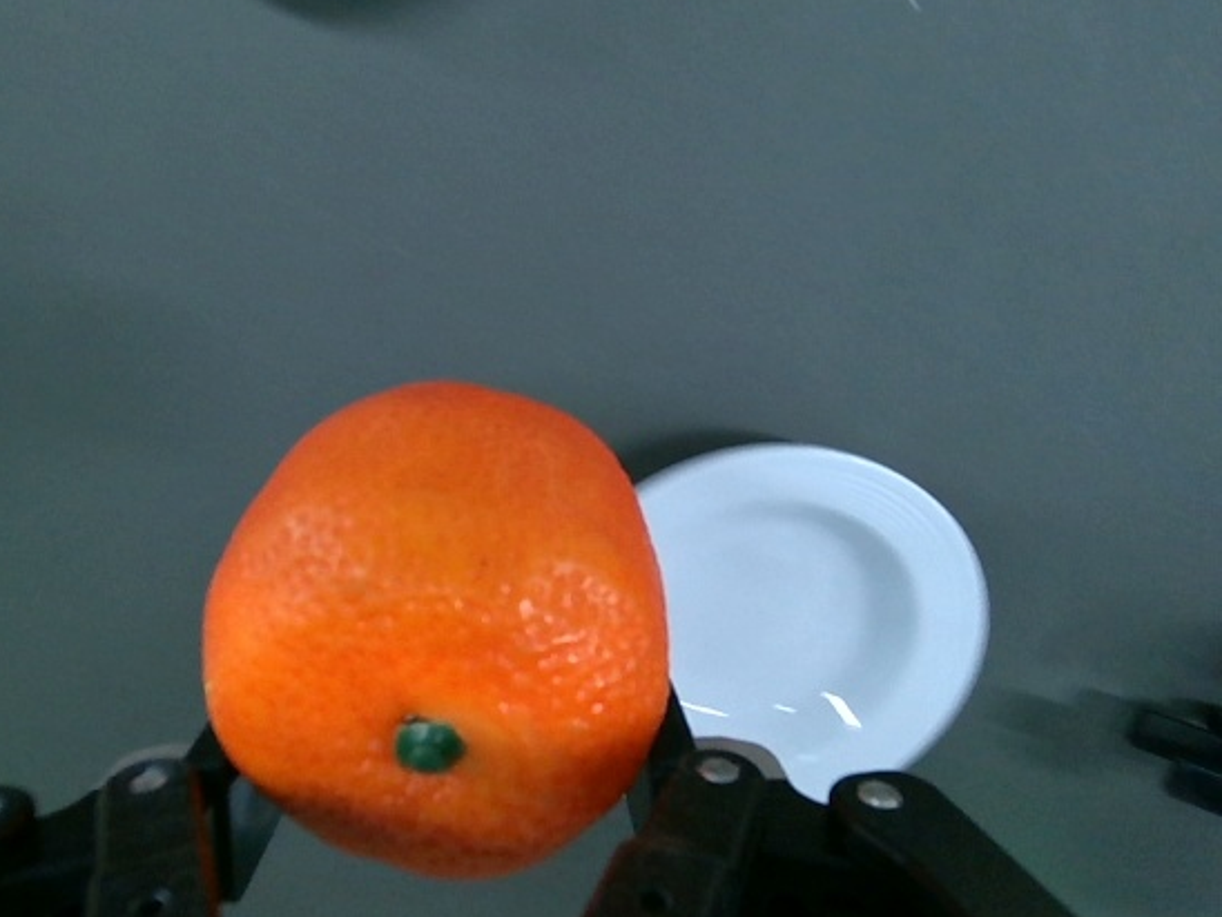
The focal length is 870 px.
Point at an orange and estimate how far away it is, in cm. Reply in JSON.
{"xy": [435, 636], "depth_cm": 10.8}
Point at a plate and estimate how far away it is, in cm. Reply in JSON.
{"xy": [828, 603], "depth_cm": 44.8}
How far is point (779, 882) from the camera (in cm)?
10.5
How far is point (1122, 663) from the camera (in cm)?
47.7
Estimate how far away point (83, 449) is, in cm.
41.3
